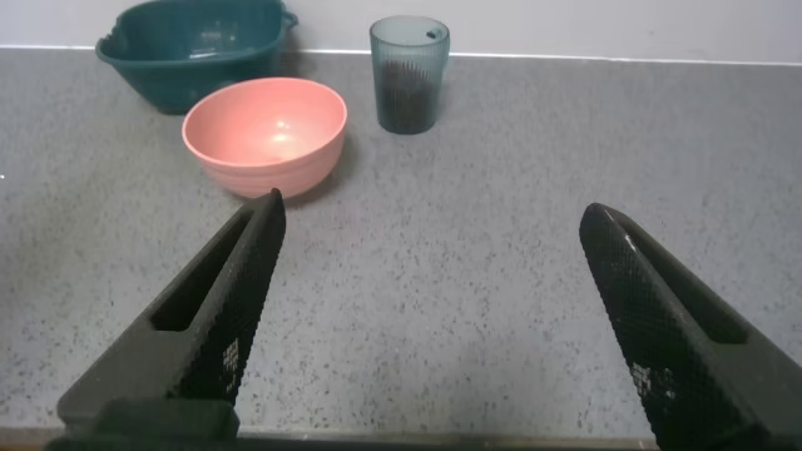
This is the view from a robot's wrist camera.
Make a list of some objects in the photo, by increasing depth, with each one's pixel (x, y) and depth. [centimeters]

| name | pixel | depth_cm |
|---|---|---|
| teal plastic cup | [409, 54] | 40.7 |
| pink bowl | [256, 137] | 43.7 |
| teal plastic basin | [173, 54] | 56.9 |

